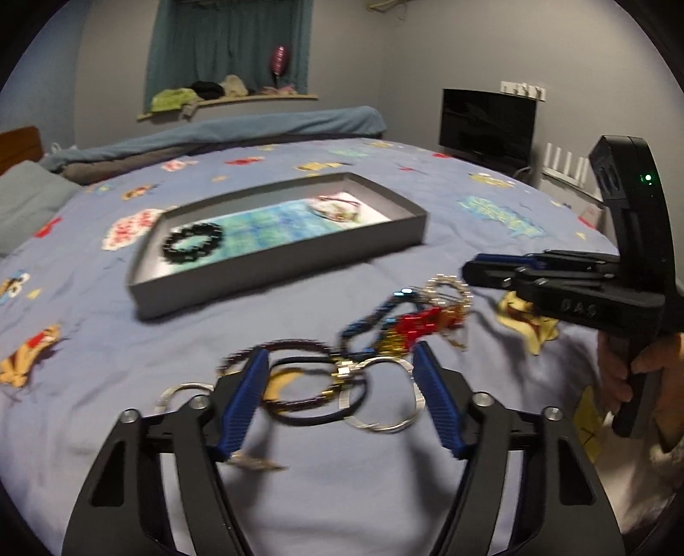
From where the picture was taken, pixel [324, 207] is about 14.1 inches away.
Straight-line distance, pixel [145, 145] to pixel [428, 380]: 51.3 inches.
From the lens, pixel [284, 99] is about 75.0 inches away.
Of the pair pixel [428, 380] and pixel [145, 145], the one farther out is pixel [145, 145].
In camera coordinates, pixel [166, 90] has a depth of 55.6 inches.
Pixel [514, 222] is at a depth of 14.4 inches.
